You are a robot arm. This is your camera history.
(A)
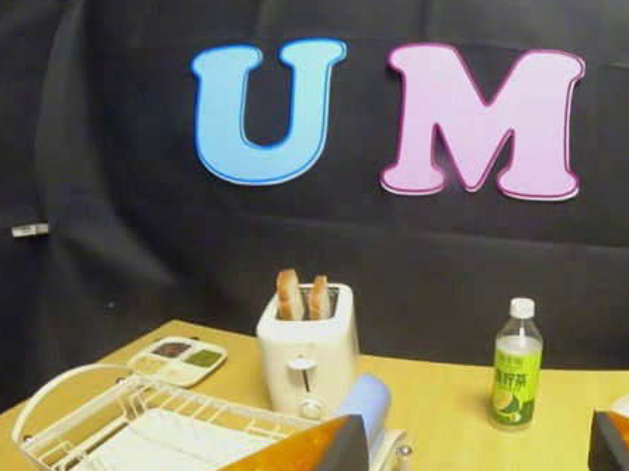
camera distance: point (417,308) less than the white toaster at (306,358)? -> No
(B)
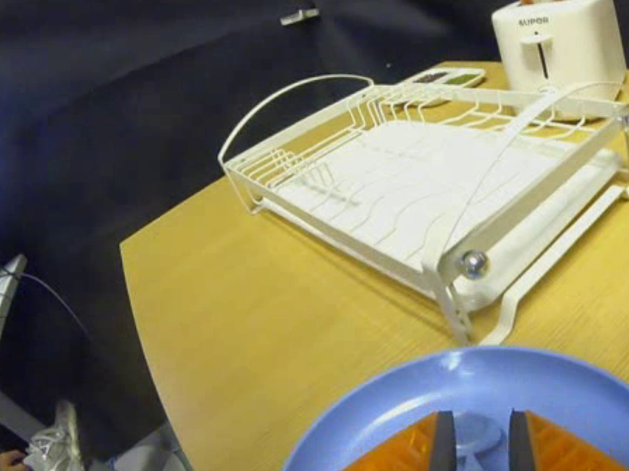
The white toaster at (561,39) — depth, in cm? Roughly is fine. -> The camera sees the white toaster at (561,39) at a depth of 38 centimetres.
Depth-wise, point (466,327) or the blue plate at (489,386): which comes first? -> In the depth comparison of point (466,327) and the blue plate at (489,386), the closer one is the blue plate at (489,386).
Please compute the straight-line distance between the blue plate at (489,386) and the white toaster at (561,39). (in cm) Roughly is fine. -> The distance of the blue plate at (489,386) from the white toaster at (561,39) is about 40 centimetres.
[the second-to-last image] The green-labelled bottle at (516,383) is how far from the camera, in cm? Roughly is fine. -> The range from the camera to the green-labelled bottle at (516,383) is 49 centimetres.
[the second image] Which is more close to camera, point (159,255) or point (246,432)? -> Comparing point (159,255) and point (246,432), the smaller distance from the camera belongs to point (246,432).
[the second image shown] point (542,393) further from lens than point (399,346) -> No
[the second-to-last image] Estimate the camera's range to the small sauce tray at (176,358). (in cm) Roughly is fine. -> Measured from the camera, the small sauce tray at (176,358) is 76 centimetres away.
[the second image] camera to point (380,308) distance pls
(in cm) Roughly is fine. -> The distance from the camera to point (380,308) is 35 centimetres.
